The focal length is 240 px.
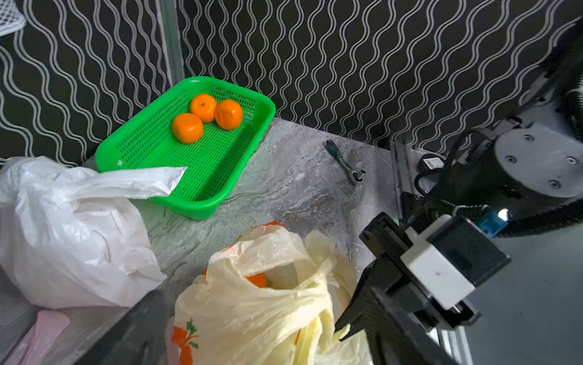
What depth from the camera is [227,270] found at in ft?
0.62

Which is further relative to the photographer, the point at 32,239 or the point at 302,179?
the point at 302,179

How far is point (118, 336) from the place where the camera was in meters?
0.07

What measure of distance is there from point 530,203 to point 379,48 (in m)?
0.52

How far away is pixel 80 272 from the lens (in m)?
0.27

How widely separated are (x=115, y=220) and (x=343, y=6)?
2.055 ft

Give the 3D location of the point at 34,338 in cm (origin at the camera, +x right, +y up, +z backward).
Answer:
(-36.0, -20.5, -31.2)

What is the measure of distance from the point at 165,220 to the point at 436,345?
0.49 metres

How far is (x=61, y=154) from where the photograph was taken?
0.47 m

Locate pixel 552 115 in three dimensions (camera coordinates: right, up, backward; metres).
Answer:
(0.301, 0.074, -0.308)

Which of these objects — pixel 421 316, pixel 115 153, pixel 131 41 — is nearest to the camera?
pixel 421 316

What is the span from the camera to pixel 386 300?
0.291 ft

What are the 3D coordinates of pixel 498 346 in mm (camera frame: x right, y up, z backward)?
(345, -257, -458)

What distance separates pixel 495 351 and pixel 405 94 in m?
0.54

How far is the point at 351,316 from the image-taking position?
22.6 centimetres

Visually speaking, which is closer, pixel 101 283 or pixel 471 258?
pixel 471 258

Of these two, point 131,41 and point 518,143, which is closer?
point 518,143

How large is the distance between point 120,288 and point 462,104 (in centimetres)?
83.0

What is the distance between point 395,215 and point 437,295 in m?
0.46

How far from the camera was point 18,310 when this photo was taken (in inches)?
12.77

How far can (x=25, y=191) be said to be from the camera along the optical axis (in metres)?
0.26

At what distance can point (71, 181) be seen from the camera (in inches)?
11.93

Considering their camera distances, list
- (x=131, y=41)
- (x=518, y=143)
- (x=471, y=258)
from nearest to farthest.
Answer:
(x=471, y=258) → (x=518, y=143) → (x=131, y=41)
